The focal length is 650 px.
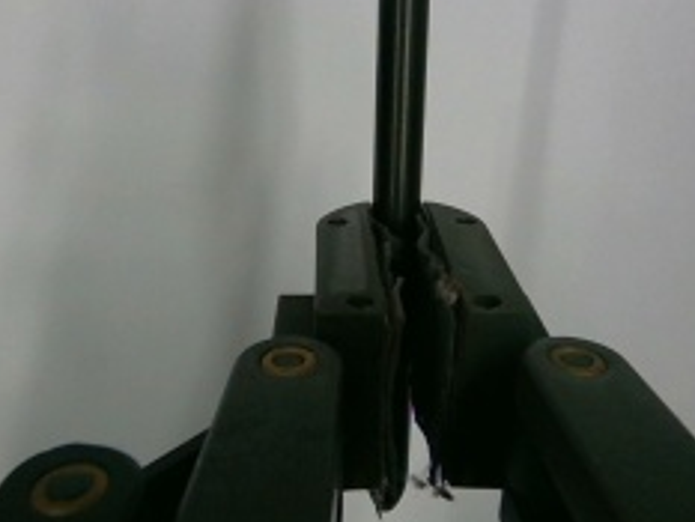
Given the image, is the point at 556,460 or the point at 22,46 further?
the point at 22,46

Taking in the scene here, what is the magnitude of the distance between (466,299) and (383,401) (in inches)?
0.63

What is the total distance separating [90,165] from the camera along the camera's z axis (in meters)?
0.190

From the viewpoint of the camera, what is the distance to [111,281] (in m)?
0.187

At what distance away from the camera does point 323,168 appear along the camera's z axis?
188mm

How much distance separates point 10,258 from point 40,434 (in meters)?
0.052

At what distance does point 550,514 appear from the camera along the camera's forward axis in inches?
2.64

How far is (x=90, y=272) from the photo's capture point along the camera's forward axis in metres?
0.187

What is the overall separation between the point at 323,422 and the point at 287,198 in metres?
0.131

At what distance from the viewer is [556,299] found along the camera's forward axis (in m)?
0.183

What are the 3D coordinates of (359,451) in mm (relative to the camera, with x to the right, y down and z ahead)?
(1, 24, 82)

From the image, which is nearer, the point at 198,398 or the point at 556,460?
the point at 556,460

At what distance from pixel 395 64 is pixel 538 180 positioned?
100 millimetres

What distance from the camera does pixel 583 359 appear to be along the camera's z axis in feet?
0.237

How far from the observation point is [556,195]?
0.185 m

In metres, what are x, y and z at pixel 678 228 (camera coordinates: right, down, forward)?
(0.093, -0.009, 0.184)

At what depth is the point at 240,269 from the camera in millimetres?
186

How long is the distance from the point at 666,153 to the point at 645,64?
2.7cm

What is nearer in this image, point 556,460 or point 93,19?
point 556,460

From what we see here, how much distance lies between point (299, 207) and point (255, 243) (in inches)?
0.65

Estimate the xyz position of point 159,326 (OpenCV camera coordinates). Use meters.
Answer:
(-0.054, 0.019, 0.186)
